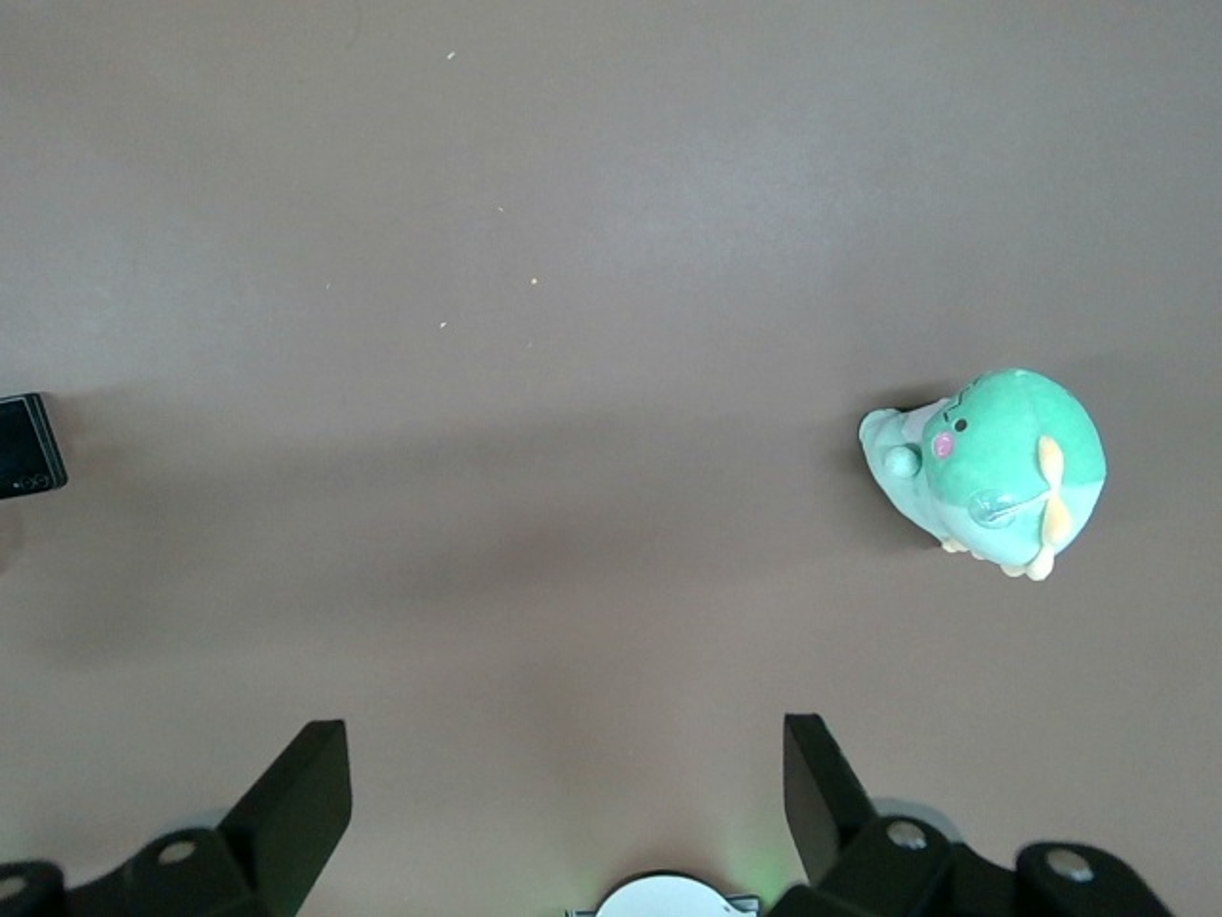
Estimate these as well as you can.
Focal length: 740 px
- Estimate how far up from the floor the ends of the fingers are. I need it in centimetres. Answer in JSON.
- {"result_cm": 46.2}
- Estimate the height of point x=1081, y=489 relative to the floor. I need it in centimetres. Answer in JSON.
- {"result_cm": 17.6}
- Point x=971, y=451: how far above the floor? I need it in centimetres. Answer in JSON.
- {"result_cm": 15.6}
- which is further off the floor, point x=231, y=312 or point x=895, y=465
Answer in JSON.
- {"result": "point x=895, y=465"}
